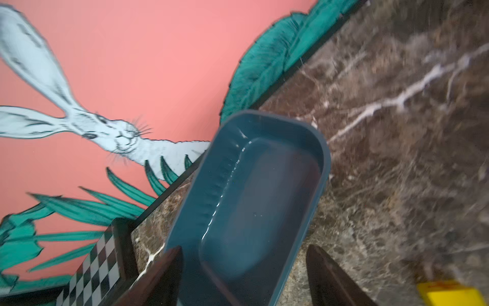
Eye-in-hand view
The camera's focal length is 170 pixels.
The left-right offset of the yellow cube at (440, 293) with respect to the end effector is 15.4 centimeters to the right.
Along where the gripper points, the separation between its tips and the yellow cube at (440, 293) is 1.4 centimeters.
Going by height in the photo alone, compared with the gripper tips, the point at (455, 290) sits lower.
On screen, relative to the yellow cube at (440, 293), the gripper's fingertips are higher.
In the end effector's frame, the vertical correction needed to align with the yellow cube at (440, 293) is 6.0 centimeters down.
